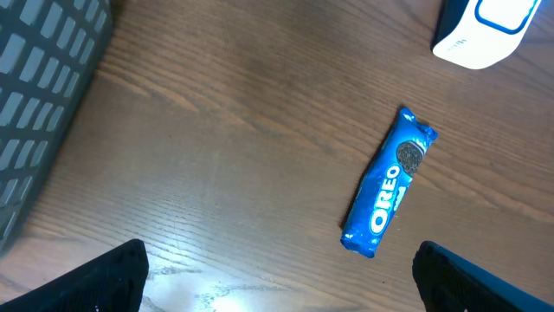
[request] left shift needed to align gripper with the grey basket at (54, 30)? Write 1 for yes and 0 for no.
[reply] 1
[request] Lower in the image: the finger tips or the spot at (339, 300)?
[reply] The spot at (339, 300) is lower in the image.
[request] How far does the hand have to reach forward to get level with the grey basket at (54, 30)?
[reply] Approximately 6.5 in.
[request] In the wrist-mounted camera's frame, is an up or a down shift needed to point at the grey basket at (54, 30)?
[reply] Up, in its own frame.
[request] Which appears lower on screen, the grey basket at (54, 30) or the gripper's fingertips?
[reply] The gripper's fingertips are lower in the picture.
